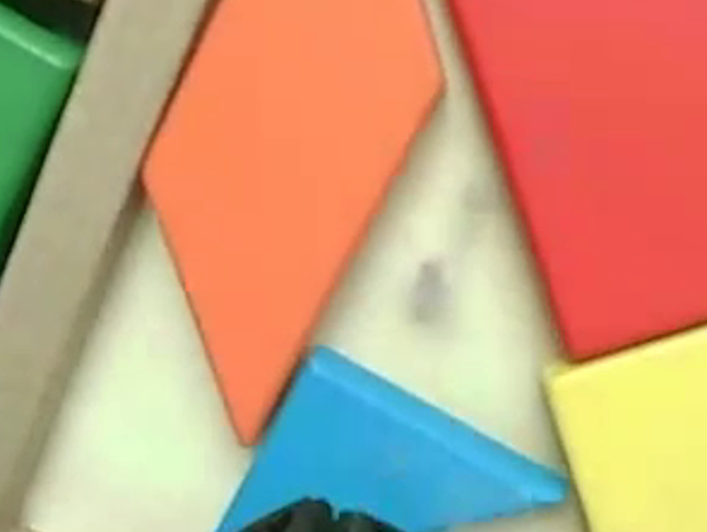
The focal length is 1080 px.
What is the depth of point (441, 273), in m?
0.124
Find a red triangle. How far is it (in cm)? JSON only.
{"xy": [691, 63], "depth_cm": 11.1}
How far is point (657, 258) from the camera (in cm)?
11.6
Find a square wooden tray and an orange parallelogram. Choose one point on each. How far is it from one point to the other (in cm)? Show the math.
Square wooden tray: at (123, 205), depth: about 11.9 cm
Orange parallelogram: at (294, 90), depth: about 11.4 cm
Offset in the image plane: about 2.2 cm
Depth offset = 11.9 - 11.4 = 0.5 cm
Straight-line distance = sqrt(offset in the image plane^2 + depth offset^2) = sqrt(2.2^2 + 0.5^2) = 2.3 cm
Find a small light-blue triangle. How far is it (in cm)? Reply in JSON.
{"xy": [378, 451], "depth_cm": 12.3}
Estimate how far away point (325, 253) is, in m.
0.118
